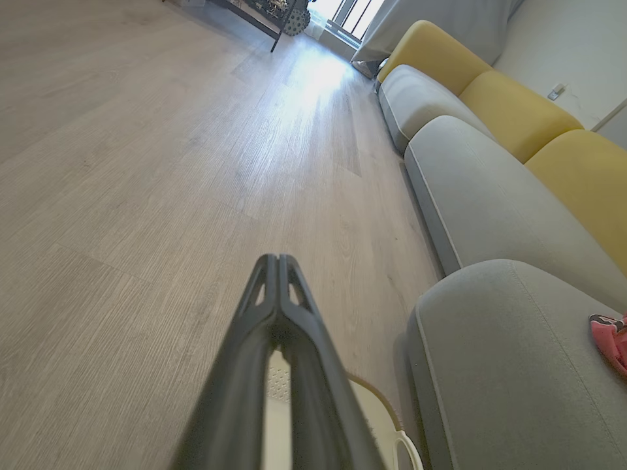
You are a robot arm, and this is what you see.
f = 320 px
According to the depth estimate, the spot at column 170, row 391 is 470 mm from the camera.
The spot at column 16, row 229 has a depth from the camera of 488 mm.
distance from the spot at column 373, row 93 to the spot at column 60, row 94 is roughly 2443 mm
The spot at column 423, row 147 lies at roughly 1592 mm from the camera.
